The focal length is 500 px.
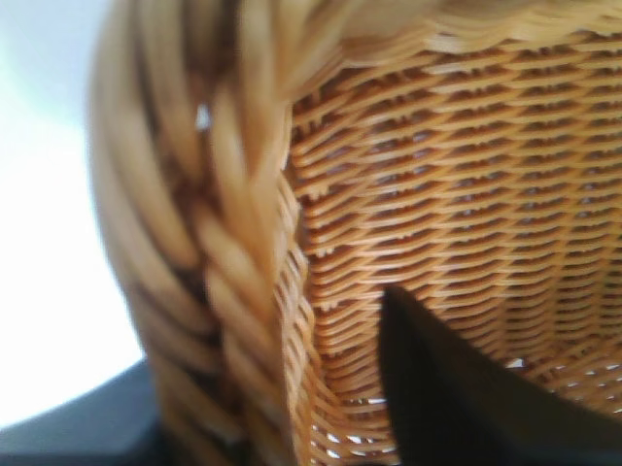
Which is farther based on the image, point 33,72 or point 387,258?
point 387,258

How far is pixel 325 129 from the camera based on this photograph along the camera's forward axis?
0.415 feet

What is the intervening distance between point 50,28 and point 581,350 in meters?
0.203

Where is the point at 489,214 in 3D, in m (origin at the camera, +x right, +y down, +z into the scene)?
(0.052, -0.002, 0.151)

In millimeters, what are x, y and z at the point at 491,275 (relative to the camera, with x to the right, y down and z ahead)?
(58, 18, 166)

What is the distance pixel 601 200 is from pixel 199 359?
143mm

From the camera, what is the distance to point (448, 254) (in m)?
0.155

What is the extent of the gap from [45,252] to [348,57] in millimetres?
96

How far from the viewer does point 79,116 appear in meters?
0.127

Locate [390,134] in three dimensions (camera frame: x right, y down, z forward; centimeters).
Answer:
(1.9, -2.2, 13.1)

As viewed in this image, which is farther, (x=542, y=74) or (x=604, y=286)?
(x=604, y=286)

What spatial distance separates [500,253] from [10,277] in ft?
0.472

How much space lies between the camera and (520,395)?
0.233ft

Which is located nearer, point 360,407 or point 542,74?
point 542,74

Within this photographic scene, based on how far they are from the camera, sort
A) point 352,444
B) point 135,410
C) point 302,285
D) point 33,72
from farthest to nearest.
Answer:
1. point 352,444
2. point 302,285
3. point 33,72
4. point 135,410

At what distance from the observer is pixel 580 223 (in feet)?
0.536

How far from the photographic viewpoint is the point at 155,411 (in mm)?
67

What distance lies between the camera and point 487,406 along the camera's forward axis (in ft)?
0.221

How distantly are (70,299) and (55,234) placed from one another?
0.021m

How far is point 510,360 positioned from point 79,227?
154 millimetres

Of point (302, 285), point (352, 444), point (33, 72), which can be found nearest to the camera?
point (33, 72)

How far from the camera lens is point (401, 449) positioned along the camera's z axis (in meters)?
0.104

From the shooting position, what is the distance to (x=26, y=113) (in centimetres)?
12.4
